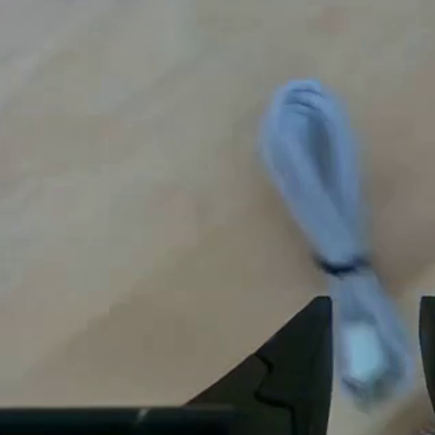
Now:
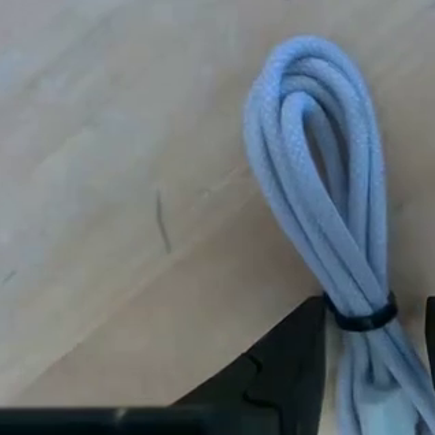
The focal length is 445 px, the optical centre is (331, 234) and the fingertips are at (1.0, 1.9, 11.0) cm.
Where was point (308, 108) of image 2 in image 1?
[304, 124]
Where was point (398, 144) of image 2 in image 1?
[363, 160]
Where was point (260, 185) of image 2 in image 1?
[270, 177]
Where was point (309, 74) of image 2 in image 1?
[304, 103]
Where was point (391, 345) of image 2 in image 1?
[368, 290]
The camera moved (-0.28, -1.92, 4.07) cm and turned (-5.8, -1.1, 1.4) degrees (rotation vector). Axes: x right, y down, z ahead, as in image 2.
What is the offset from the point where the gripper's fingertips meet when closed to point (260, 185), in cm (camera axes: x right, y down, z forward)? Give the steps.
Same point in image 1: (270, 177)
Lens distortion: small
Corrected for the turn = (270, 177) rotated by (5.8, 1.1, -1.4) degrees = (276, 132)
Parallax in y = 132 - 185 = -53 px
Pixels from centre = 132 - 234 = -102 px
Depth = (focal length * move down - pixels from centre * move ahead) / parallax = (445 * (-1.92) - (-102) * 4.07) / (-53) = (-854.4 - (-415.14)) / (-53) = -439.26 / (-53) = 8.3 cm
Right of the camera = (x - centre x) * depth / focal length = (260 - 331) * 8.3 / 445 = -1.3 cm
Down from the camera = (y - centre y) * depth / focal length = (185 - 234) * 8.3 / 445 = -0.9 cm
Offset = (right, down, depth) - fingertips = (-1.3, -0.9, 8.3) - (1.0, 1.9, 11.0) = (-2.3, -2.8, -2.7) cm
Between the fingers? no
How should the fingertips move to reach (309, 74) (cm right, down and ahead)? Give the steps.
Same point in image 1: (304, 103)
Lens distortion: small, but the point shifts too little to triangulate reliably
Depth by eye ~ 9.0 cm
Right of the camera = (x - centre x) * depth / focal length = (309 - 331) * 9.0 / 445 = -0.4 cm
Down from the camera = (y - centre y) * depth / focal length = (74 - 234) * 9.0 / 445 = -3.2 cm
Offset = (right, down, depth) - fingertips = (-0.4, -3.2, 9.0) - (1.0, 1.9, 11.0) = (-1.4, -5.1, -2.0) cm
Between the fingers? no
